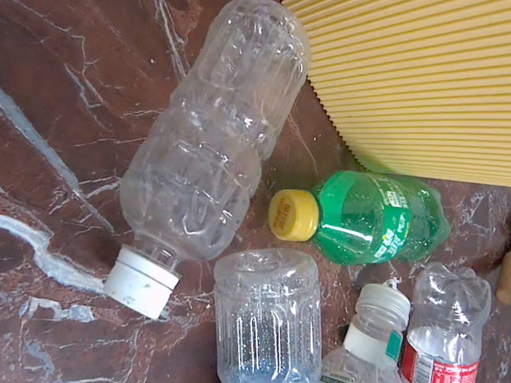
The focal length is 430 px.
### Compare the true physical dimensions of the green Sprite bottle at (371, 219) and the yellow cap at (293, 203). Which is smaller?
The yellow cap.

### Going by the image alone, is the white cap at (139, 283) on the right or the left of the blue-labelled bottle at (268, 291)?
Left.

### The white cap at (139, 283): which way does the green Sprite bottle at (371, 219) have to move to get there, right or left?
Left.

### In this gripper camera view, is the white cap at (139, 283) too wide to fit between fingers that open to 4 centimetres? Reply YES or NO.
NO.

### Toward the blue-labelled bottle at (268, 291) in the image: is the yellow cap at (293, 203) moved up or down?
Down.

